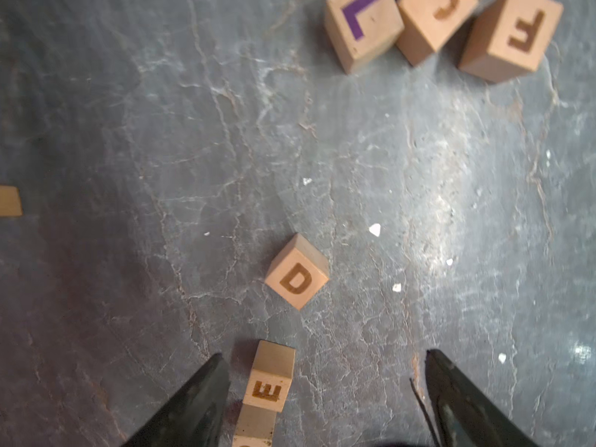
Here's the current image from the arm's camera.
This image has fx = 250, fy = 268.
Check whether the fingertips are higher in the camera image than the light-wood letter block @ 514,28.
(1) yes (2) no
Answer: 2
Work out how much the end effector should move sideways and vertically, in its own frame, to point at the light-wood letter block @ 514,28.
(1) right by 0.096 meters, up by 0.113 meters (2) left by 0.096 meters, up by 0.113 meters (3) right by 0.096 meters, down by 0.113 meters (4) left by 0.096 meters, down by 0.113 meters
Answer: 1
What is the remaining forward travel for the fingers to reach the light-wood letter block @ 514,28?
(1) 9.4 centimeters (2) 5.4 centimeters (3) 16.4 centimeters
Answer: 1
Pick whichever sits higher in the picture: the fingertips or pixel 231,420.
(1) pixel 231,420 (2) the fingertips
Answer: 2
